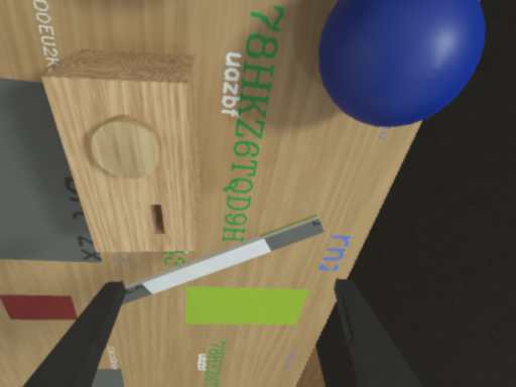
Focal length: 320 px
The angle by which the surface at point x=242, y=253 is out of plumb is 89 deg.
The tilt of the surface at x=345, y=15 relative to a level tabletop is 75 deg.
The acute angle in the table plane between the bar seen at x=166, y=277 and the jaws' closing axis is 23 deg.
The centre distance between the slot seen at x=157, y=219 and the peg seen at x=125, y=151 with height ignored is 4 centimetres.
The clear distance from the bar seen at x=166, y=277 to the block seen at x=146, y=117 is 5 centimetres.
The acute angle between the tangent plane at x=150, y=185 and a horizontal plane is 0 deg.
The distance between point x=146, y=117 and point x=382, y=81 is 9 centimetres.
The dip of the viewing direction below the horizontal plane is 53 deg.
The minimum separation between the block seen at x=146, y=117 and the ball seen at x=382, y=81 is 5 centimetres.
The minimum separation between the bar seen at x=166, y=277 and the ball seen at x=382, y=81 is 9 centimetres.
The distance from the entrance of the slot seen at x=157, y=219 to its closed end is 1 centimetre.
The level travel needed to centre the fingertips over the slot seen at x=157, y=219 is 4 centimetres.
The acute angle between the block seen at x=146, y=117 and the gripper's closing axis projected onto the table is 86 deg.
